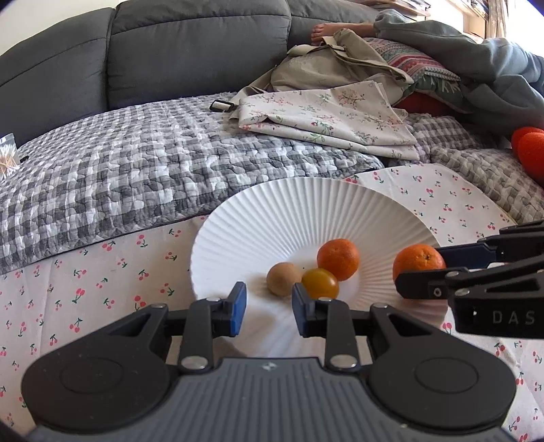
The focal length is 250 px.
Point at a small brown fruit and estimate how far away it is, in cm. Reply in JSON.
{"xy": [283, 278], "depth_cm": 18.5}
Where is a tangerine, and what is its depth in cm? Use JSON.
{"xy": [338, 259], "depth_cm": 19.7}
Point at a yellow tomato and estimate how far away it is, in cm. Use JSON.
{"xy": [319, 283], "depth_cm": 18.3}
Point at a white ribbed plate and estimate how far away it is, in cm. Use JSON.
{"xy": [272, 217], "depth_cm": 24.6}
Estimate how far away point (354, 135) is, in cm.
35.9
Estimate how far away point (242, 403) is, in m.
0.047
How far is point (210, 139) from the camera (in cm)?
32.8
